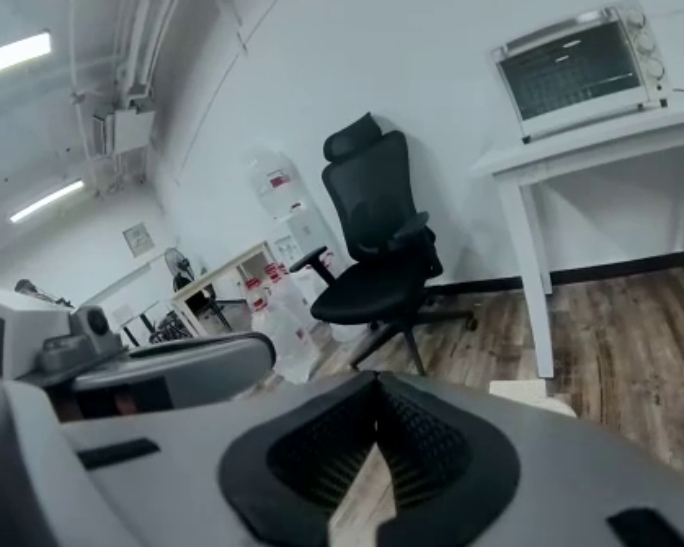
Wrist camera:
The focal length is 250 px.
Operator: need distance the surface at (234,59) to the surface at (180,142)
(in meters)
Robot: Approximately 1.67 m.
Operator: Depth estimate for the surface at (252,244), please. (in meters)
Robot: Approximately 2.60 m.
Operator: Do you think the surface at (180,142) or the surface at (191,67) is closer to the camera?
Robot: The surface at (191,67).
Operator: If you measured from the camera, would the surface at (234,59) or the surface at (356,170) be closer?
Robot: The surface at (356,170).
